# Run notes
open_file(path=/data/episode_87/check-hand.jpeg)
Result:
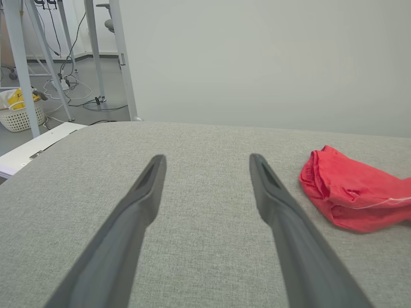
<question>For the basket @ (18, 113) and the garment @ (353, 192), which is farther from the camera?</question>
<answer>basket</answer>
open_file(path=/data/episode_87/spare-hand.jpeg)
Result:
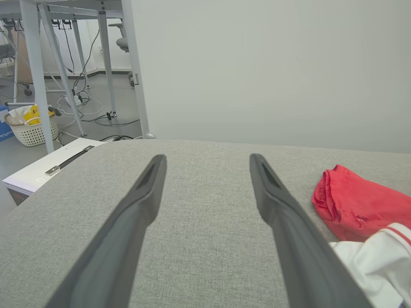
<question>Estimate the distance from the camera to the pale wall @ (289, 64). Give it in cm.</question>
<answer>56.2</answer>
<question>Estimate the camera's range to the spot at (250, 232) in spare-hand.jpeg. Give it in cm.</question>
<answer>25.0</answer>
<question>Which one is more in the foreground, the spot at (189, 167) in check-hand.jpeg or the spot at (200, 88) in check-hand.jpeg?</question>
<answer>spot at (189, 167) in check-hand.jpeg</answer>
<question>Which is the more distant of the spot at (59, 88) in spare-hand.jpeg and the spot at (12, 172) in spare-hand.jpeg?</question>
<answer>spot at (59, 88) in spare-hand.jpeg</answer>
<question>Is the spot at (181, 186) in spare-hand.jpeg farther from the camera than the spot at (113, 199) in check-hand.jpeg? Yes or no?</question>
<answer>Yes.</answer>
